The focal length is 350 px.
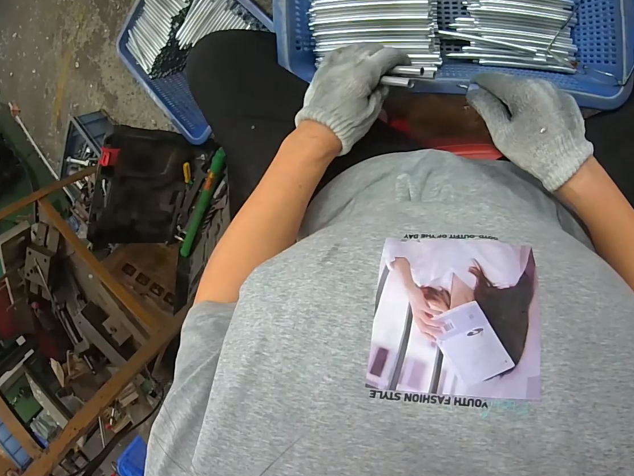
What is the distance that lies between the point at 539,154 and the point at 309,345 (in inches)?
8.75

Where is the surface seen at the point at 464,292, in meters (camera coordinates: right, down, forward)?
(0.080, 0.030, 0.179)

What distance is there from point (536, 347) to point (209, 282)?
0.916 ft

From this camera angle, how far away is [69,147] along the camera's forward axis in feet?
3.342

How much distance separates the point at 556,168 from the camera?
225 mm

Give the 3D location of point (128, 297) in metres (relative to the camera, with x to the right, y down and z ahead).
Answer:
(-0.430, 0.135, 0.706)

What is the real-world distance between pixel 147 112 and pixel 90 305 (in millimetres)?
623

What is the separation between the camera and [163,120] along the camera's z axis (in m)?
0.978

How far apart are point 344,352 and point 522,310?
101 mm

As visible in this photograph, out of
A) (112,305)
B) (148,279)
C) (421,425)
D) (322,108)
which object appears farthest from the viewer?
(148,279)

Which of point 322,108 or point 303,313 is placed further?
point 322,108

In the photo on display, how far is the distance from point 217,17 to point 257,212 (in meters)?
0.605

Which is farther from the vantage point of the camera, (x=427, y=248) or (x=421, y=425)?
(x=427, y=248)

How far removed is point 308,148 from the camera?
1.074 feet

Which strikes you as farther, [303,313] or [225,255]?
[225,255]

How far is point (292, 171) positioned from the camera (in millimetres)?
327

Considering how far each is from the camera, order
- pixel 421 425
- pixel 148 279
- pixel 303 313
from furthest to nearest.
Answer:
pixel 148 279 → pixel 303 313 → pixel 421 425

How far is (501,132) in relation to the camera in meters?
0.252

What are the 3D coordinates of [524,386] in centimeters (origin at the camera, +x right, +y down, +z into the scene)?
(10.3, 7.6, 14.3)

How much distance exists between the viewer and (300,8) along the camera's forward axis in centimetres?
38.3

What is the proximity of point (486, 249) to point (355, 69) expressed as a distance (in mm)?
212

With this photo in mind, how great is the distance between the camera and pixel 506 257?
0.186 m

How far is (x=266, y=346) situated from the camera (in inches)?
7.76
